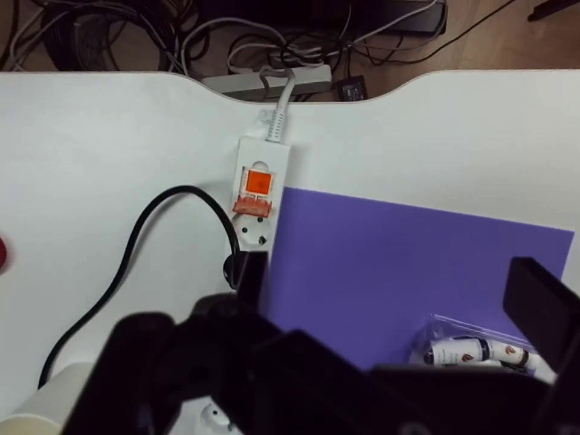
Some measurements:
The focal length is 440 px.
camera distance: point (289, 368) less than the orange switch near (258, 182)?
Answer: yes
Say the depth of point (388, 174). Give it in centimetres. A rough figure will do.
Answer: 46 centimetres
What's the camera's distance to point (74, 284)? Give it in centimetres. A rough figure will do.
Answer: 48 centimetres
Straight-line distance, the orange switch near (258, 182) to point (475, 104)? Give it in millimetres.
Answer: 235 millimetres
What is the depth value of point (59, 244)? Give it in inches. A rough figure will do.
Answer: 19 inches
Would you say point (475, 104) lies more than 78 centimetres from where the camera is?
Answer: no
